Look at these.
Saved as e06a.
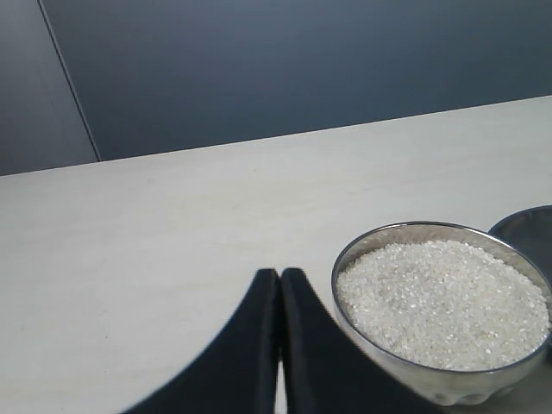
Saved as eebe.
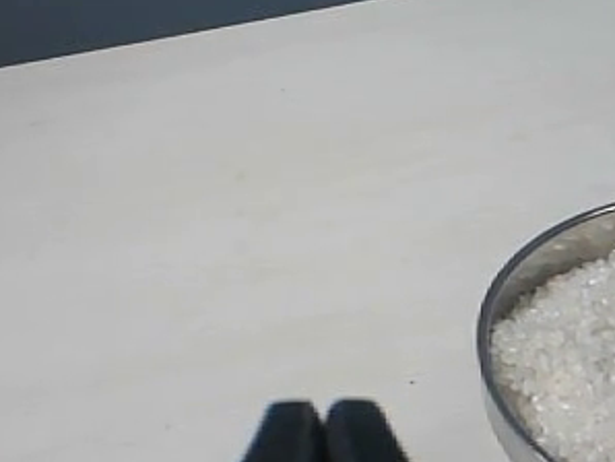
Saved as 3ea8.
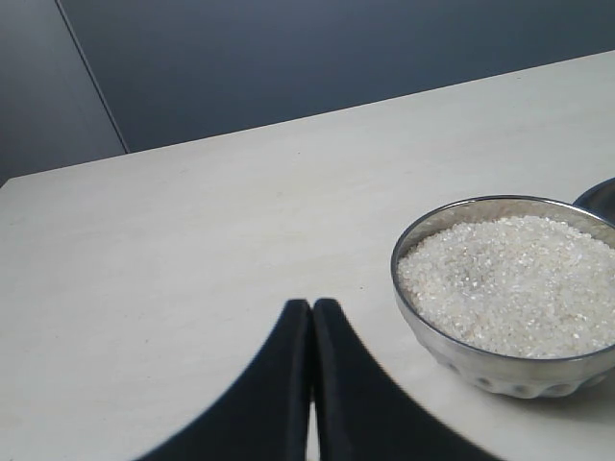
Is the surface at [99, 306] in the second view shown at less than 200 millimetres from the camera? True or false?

false

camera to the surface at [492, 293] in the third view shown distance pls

About 270 millimetres from the camera.

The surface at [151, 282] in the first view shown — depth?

It's roughly 415 millimetres from the lens.

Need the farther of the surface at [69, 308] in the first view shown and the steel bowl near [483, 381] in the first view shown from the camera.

The surface at [69, 308] in the first view shown, I'd say.

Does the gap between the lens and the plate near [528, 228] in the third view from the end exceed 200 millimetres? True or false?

true

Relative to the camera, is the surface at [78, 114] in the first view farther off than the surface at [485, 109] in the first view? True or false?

true

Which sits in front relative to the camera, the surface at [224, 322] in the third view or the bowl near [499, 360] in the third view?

The bowl near [499, 360] in the third view is the nearer one.

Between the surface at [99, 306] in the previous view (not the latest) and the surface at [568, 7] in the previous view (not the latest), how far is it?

That's roughly 345 millimetres.

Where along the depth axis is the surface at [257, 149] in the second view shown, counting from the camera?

533 millimetres from the camera.

